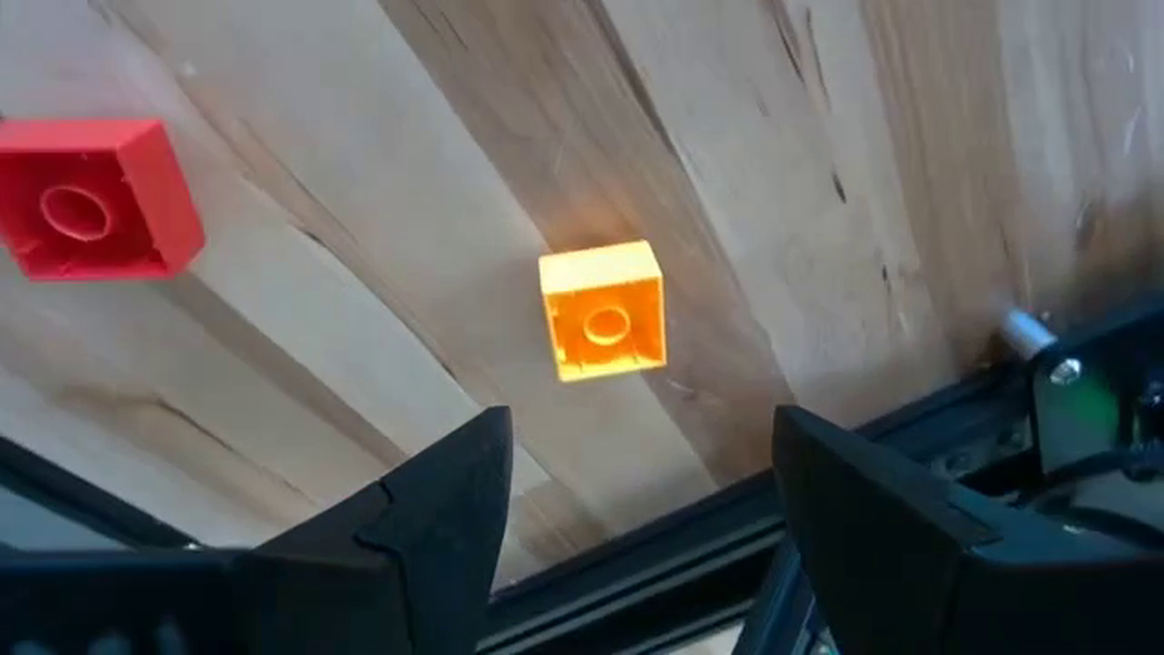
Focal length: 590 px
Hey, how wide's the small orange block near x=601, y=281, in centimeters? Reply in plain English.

The small orange block near x=601, y=281 is roughly 3.2 cm across.

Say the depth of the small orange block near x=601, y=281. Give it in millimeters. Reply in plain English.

The depth of the small orange block near x=601, y=281 is 155 mm.

